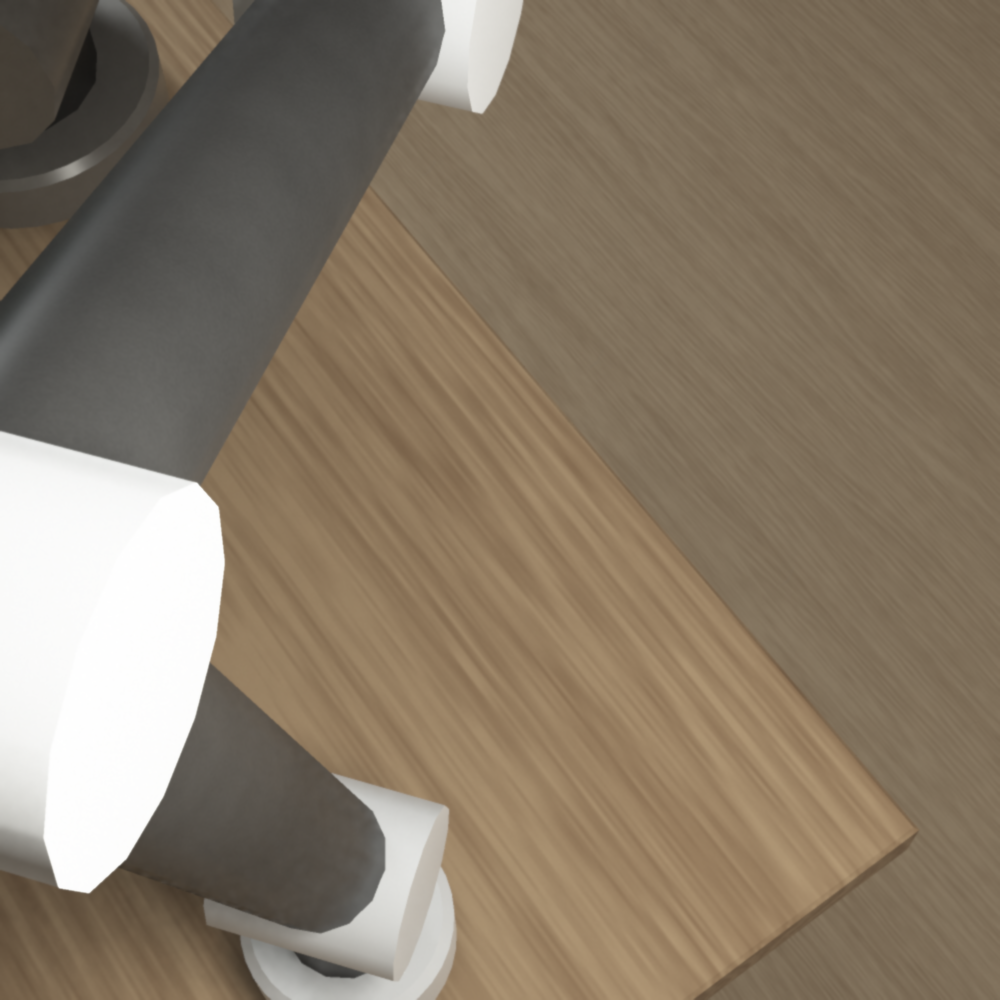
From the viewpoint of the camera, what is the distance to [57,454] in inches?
10.04

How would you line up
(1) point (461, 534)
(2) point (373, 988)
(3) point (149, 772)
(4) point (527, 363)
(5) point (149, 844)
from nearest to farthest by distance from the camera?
(3) point (149, 772), (5) point (149, 844), (2) point (373, 988), (1) point (461, 534), (4) point (527, 363)

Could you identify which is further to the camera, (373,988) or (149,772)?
(373,988)

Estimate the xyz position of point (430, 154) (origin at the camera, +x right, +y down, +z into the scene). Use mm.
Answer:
(-66, -326, 1687)

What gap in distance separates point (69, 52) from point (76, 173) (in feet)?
0.215

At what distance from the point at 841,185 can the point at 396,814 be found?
120.2cm

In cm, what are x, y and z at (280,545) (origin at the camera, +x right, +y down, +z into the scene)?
(-9.4, 2.0, 76.8)

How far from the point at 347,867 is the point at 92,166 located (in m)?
0.436

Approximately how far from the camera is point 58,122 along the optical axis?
32.86 inches

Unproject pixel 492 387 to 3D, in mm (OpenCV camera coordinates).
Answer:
(-3, -51, 804)

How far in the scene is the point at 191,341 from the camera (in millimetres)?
303

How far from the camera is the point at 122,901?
27.37 inches

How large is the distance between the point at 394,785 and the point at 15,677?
49.7 centimetres

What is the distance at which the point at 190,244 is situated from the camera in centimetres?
31.8

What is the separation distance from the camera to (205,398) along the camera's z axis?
30.3cm

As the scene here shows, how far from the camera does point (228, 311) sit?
0.316m

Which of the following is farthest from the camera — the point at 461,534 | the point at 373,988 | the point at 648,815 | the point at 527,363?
the point at 527,363

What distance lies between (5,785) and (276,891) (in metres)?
0.232

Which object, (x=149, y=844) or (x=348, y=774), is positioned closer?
(x=149, y=844)

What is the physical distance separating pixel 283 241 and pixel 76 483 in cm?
10.9

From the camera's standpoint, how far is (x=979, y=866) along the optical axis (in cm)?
135.6

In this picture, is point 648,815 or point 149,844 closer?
point 149,844

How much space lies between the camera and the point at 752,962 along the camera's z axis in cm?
70.1
